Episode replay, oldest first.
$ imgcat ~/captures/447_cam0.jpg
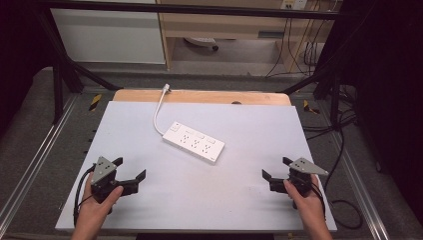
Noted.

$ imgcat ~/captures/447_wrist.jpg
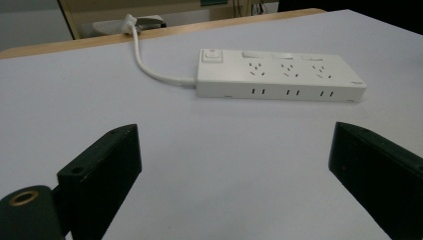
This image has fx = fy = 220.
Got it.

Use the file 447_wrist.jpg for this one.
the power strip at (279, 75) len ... 212 mm
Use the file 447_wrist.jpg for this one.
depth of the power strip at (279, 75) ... 276 mm
